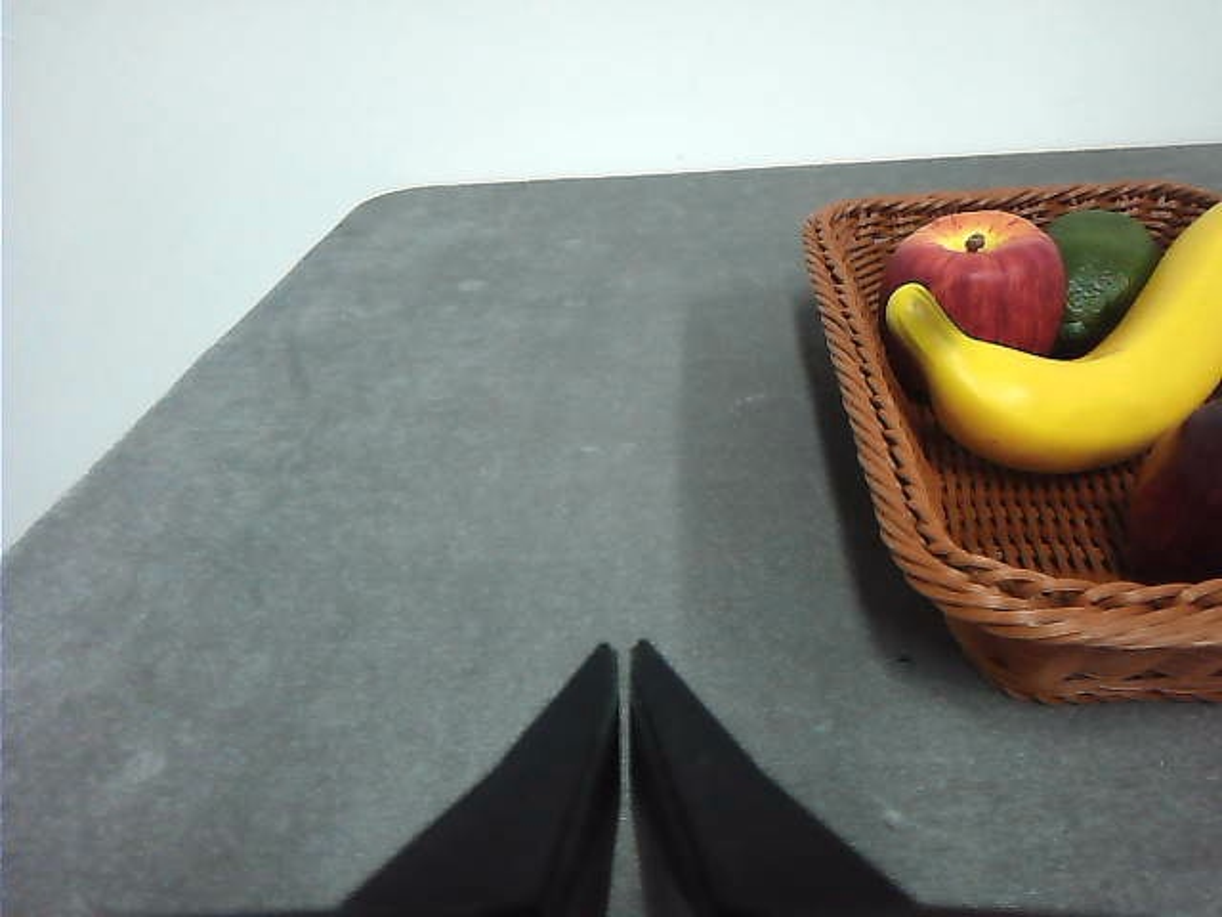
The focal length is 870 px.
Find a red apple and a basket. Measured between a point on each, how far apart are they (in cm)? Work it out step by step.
Red apple: pixel (990, 266), depth ≈ 32.1 cm
Basket: pixel (1020, 619), depth ≈ 20.1 cm
Offset across the image ≈ 11.6 cm
Depth offset = 32.1 - 20.1 = 12.0 cm
Total distance = sqrt(offset across the image^2 + depth offset^2) = sqrt(11.6^2 + 12.0^2) = 16.7 cm
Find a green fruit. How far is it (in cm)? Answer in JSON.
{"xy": [1110, 249], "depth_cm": 35.9}
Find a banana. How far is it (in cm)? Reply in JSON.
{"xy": [1028, 411], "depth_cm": 28.4}
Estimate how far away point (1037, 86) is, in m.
0.663
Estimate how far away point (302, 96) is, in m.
0.687
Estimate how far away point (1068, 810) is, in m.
0.223
